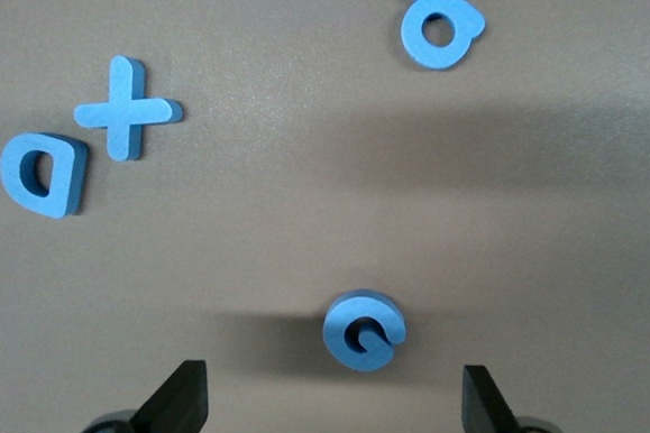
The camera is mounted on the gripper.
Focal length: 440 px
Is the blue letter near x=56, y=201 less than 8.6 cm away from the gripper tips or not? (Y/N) N
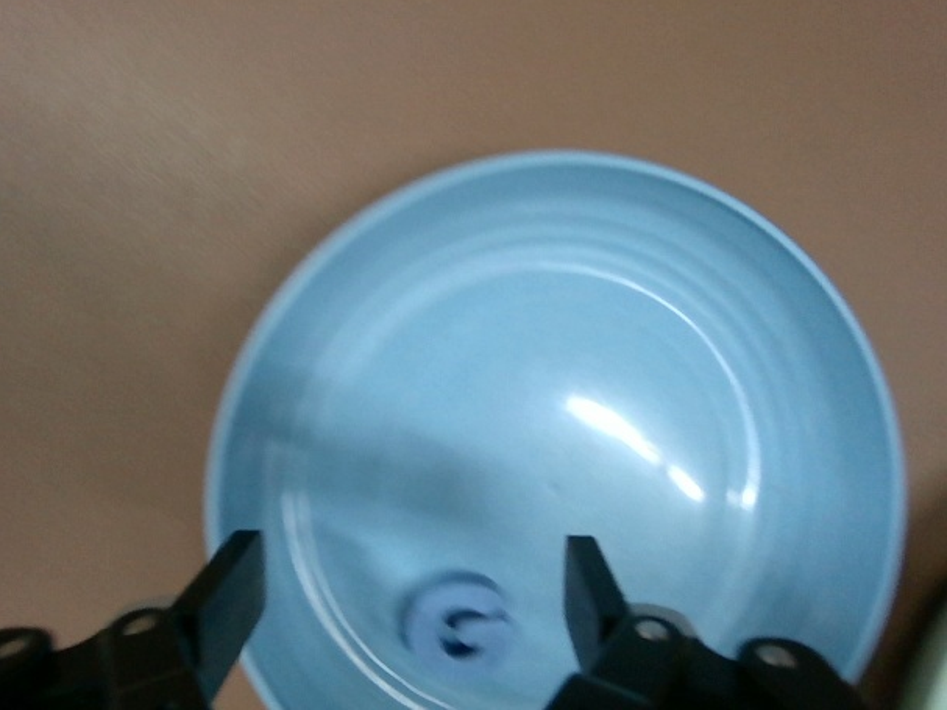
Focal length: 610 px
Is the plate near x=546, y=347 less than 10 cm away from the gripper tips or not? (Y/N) Y
